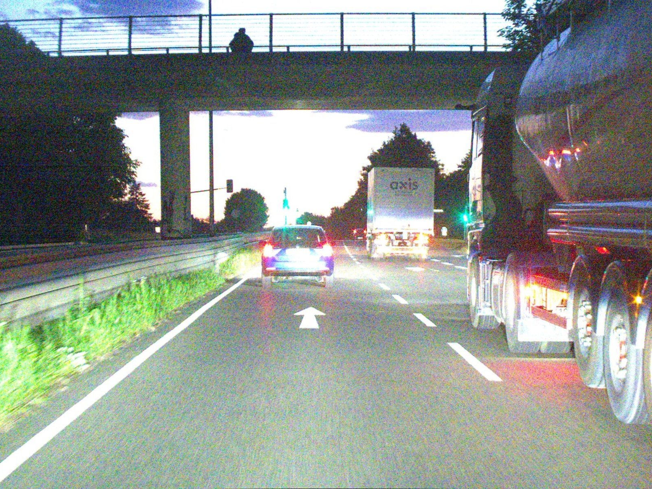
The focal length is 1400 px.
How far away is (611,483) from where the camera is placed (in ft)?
26.6

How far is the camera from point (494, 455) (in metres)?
8.94

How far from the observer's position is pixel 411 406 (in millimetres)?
11228

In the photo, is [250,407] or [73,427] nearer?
[73,427]

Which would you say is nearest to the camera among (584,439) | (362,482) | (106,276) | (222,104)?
(362,482)

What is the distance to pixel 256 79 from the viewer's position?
36430mm

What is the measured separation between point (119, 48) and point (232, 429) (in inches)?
1299

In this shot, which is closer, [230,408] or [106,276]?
[230,408]

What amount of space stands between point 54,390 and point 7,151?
220 ft

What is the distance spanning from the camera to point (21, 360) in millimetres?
10620

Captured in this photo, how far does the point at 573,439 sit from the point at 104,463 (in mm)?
3229

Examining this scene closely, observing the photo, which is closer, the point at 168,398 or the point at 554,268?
the point at 168,398

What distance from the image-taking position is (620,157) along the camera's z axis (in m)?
11.2

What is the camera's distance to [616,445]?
9.36 meters

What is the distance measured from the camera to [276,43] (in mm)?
41582

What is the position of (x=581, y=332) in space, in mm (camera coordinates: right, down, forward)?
(2677, 915, 14622)

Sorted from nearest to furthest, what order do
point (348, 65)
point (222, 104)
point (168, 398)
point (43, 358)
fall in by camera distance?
1. point (43, 358)
2. point (168, 398)
3. point (348, 65)
4. point (222, 104)

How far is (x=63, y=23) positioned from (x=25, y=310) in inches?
935

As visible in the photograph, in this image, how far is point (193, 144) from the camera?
3715 cm

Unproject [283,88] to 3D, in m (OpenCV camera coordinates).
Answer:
(-1.11, -4.07, 36.66)

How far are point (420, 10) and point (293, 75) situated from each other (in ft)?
12.1

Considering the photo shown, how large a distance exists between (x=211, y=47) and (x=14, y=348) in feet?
82.5

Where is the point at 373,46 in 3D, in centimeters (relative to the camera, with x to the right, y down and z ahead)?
(119, -496, 3518)
